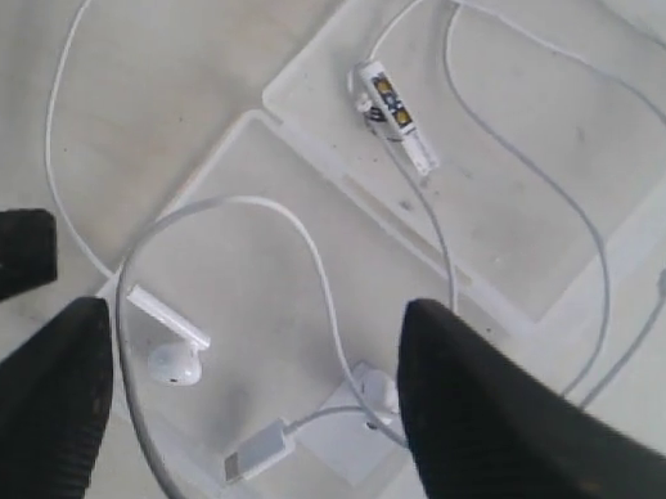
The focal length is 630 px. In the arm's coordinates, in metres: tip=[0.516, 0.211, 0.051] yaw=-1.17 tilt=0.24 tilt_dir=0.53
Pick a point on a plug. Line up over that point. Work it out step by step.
Plug: pixel (259, 446)
Where the gripper would land: (262, 254)
Gap right in the picture ≈ 0.000 m
Gap up in the picture ≈ -0.053 m
Picture right, in the arm's axes = (cos(yaw), sin(yaw)) = (cos(-1.17), sin(-1.17)) = (0.390, -0.921)
Picture up, in the arm's axes = (-sin(yaw), cos(yaw)) = (0.921, 0.390)
Move = gap right × picture right + gap up × picture up = 0.000 × (0.390, -0.921) + (-0.053) × (0.921, 0.390) = (-0.049, -0.021) m
Goal = tip + move = (0.516, 0.211) + (-0.049, -0.021) = (0.467, 0.190) m
Distance to move = √((-0.049)² + (-0.021)²) = 0.053 m
Lined up to begin with (within 0.02 m)? 0.053 ≥ 0.02, so no
